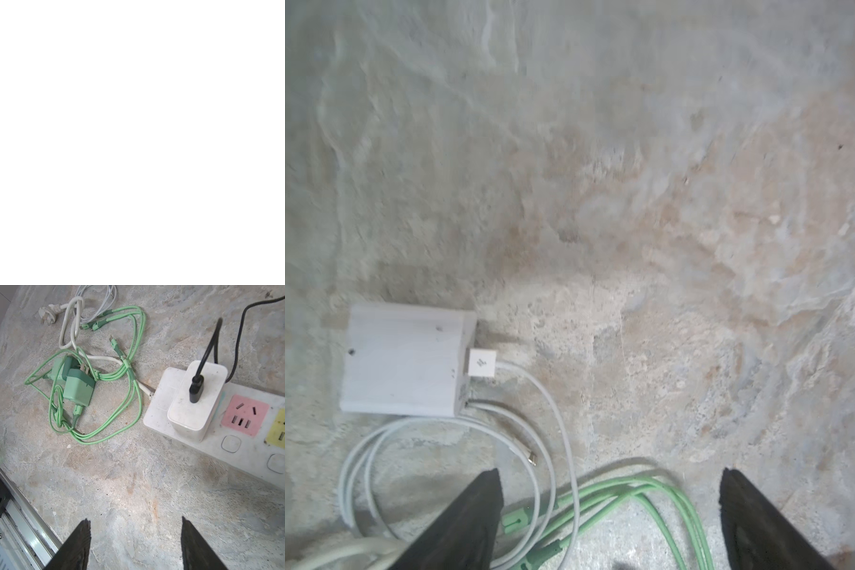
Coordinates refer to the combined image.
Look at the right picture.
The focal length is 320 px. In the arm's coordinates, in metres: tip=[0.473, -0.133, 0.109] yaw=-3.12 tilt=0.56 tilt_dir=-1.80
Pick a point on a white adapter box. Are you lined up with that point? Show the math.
White adapter box: at (405, 359)
Going straight down, the gripper lands at: (581, 406)
Gap right in the picture ≈ -0.086 m
Gap up in the picture ≈ 0.030 m
Picture right, in the arm's axes = (cos(yaw), sin(yaw)) = (cos(-3.12), sin(-3.12)) = (-1.000, -0.022)
Picture up, in the arm's axes = (-sin(yaw), cos(yaw)) = (0.022, -1.000)
Move = gap right × picture right + gap up × picture up = -0.086 × (-1.000, -0.022) + 0.030 × (0.022, -1.000) = (0.087, -0.028) m
New position = tip + move = (0.473, -0.133) + (0.087, -0.028) = (0.560, -0.161) m
Length of the move = √(0.087² + (-0.028)²) = 0.091 m
Lined up (within 0.02 m)? 0.091 ≥ 0.02, so no
